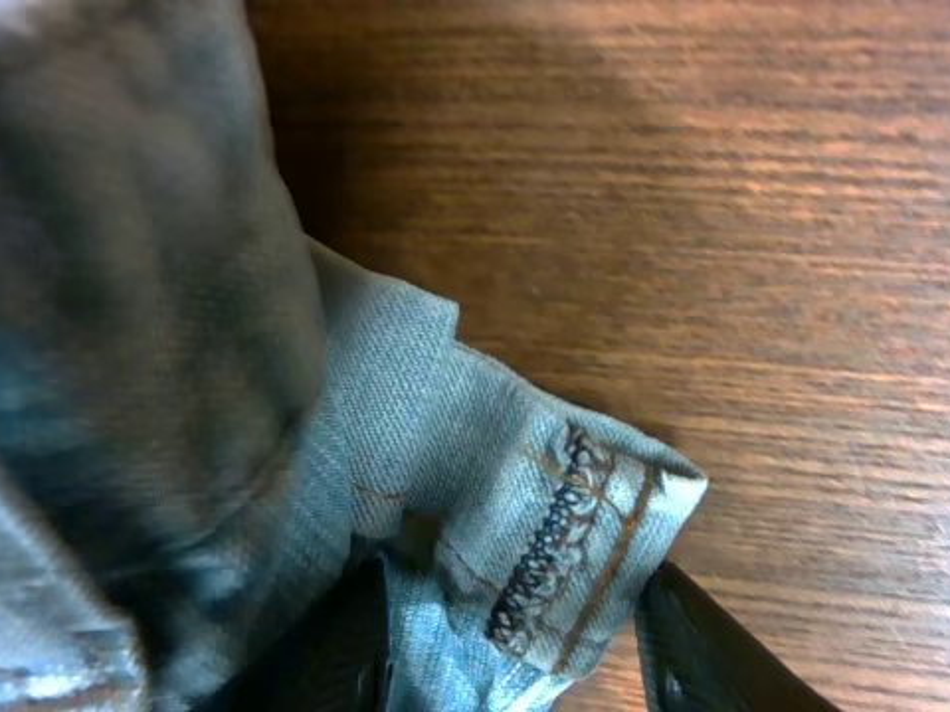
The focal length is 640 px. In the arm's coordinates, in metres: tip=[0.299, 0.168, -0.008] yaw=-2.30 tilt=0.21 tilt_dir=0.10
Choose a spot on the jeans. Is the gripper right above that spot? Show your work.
Jeans: pixel (572, 525)
Spot straight below the gripper: (525, 589)
Gap right in the picture ≈ 0.007 m
Gap up in the picture ≈ 0.012 m
Picture right, in the arm's axes = (cos(yaw), sin(yaw)) = (cos(-2.30), sin(-2.30)) = (-0.666, -0.746)
Picture up, in the arm's axes = (-sin(yaw), cos(yaw)) = (0.746, -0.666)
Move = gap right × picture right + gap up × picture up = 0.007 × (-0.666, -0.746) + 0.012 × (0.746, -0.666) = (0.004, -0.013) m
Goal = tip + move = (0.299, 0.168) + (0.004, -0.013) = (0.303, 0.155) m
Length of the move = √(0.004² + (-0.013)²) = 0.014 m
Lined up (within 0.02 m)? 0.014 < 0.02, so yes
